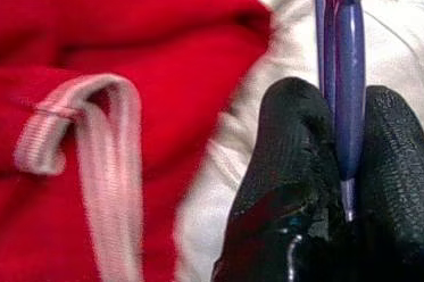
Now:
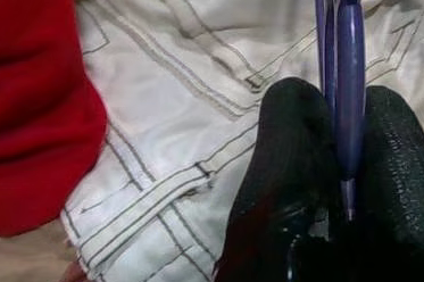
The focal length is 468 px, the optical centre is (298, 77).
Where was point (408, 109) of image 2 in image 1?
on the gripper
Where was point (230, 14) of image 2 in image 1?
hidden
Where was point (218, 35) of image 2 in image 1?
hidden
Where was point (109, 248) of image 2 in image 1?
out of view
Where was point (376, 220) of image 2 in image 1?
on the gripper
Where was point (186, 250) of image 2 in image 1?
out of view
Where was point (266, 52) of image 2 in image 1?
hidden
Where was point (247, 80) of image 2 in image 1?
hidden
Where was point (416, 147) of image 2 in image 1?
on the gripper
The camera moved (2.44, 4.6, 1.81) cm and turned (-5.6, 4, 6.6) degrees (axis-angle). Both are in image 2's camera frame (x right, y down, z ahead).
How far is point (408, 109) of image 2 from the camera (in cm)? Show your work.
Match in image 1: it moves with the camera, so can't triangulate
Estimated depth: about 8.2 cm
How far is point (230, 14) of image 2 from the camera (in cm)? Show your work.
Match in image 1: hidden, so can't triangulate
Estimated depth: about 26.3 cm
